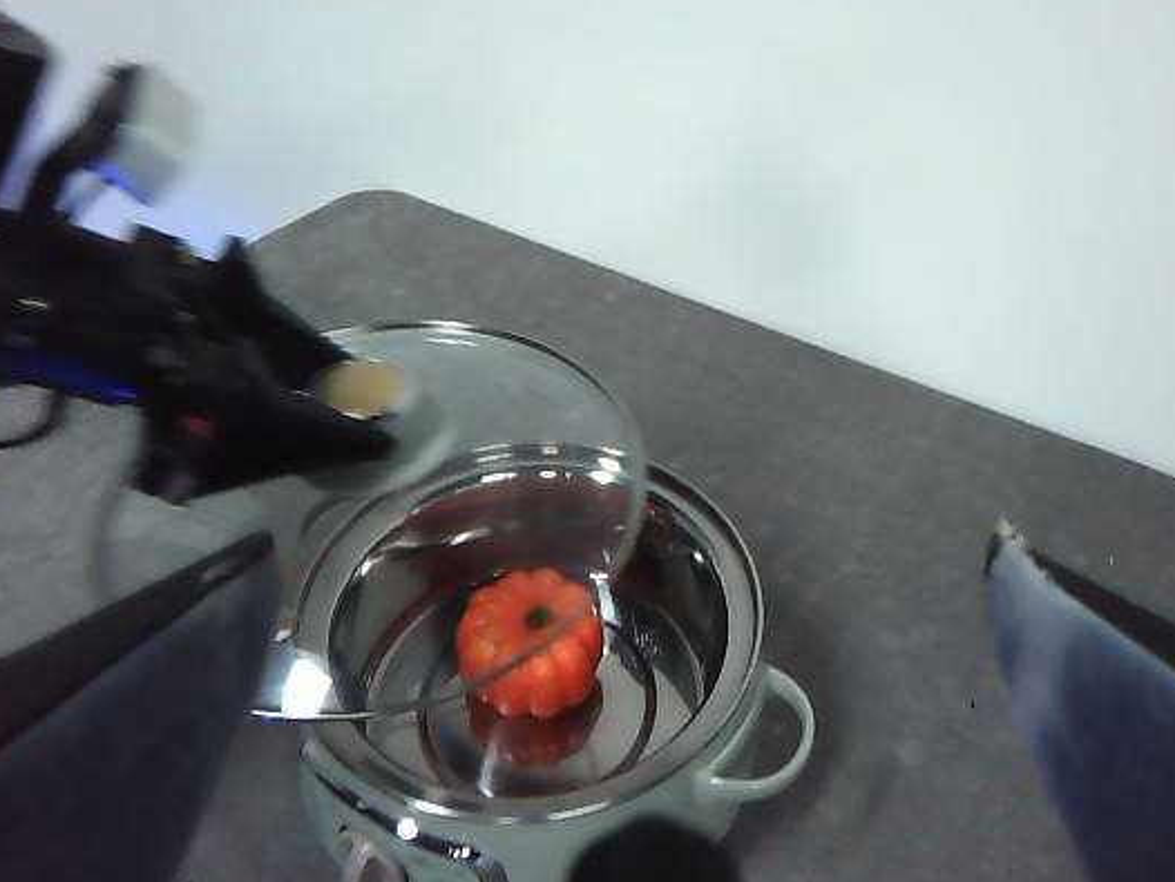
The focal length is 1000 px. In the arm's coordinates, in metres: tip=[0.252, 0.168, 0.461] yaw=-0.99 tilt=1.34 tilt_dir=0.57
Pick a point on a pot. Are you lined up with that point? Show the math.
Pot: at (436, 802)
Spot straight below the gripper: below the picture
Error right in the picture ≈ -0.062 m
Error up in the picture ≈ 0.153 m
Picture right, in the arm's axes = (cos(yaw), sin(yaw)) = (cos(-0.99), sin(-0.99)) = (0.549, -0.836)
Picture up, in the arm's axes = (-sin(yaw), cos(yaw)) = (0.836, 0.549)
Move = error right * picture right + error up * picture up = -0.062 * (0.549, -0.836) + 0.153 * (0.836, 0.549) = (0.094, 0.136) m
New position = tip + move = (0.252, 0.168) + (0.094, 0.136) = (0.346, 0.304) m
Distance to move = sqrt(0.094^2 + 0.136^2) = 0.165 m
Lined up (within 0.02 m)? 0.165 >= 0.02, so no
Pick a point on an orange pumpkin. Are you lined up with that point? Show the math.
Orange pumpkin: at (517, 612)
Spot straight below the gripper: below the picture
Error right in the picture ≈ -0.041 m
Error up in the picture ≈ 0.275 m
Picture right, in the arm's axes = (cos(yaw), sin(yaw)) = (cos(-0.99), sin(-0.99)) = (0.549, -0.836)
Picture up, in the arm's axes = (-sin(yaw), cos(yaw)) = (0.836, 0.549)
Move = error right * picture right + error up * picture up = -0.041 * (0.549, -0.836) + 0.275 * (0.836, 0.549) = (0.207, 0.185) m
New position = tip + move = (0.252, 0.168) + (0.207, 0.185) = (0.459, 0.353) m
Distance to move = sqrt(0.207^2 + 0.185^2) = 0.278 m
Lined up (within 0.02 m)? 0.278 >= 0.02, so no
